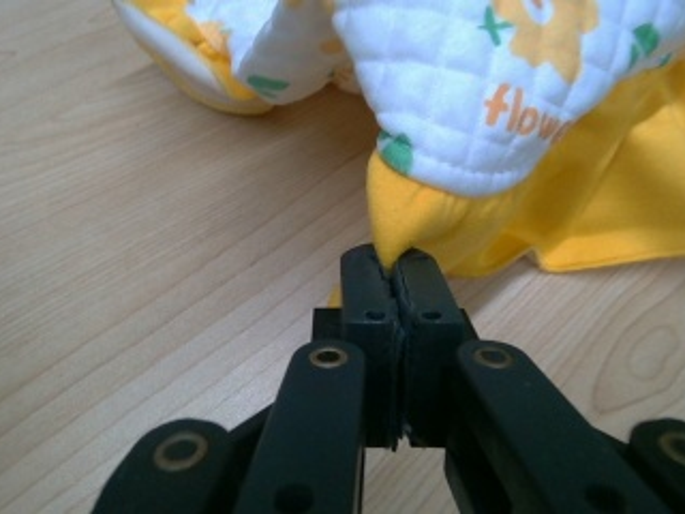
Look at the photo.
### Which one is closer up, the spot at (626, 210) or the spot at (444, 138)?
The spot at (444, 138)

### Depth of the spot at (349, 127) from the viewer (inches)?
Roughly 8.1 inches

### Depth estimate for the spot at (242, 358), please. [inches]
Roughly 6.4 inches

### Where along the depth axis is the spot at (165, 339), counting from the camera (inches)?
Roughly 6.5 inches

